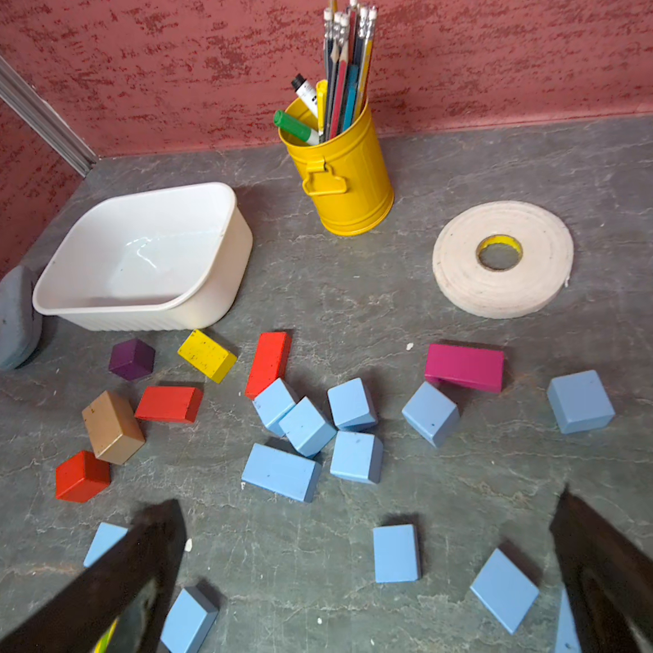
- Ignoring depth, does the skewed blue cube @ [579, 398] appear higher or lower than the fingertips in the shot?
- higher
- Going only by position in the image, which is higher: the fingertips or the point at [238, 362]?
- the point at [238, 362]
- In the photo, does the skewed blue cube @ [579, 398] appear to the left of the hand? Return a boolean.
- false
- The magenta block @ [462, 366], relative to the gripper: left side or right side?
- right
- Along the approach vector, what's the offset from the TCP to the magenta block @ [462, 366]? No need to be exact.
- around 19 centimeters
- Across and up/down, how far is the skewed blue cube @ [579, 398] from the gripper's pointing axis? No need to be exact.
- right by 14 centimeters; down by 8 centimeters
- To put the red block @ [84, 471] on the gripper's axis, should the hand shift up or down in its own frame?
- down
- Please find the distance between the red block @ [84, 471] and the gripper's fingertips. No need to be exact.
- around 36 centimeters
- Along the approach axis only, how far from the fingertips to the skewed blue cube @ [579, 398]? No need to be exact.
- around 14 centimeters
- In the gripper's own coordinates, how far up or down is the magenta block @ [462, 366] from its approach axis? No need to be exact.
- down by 9 centimeters
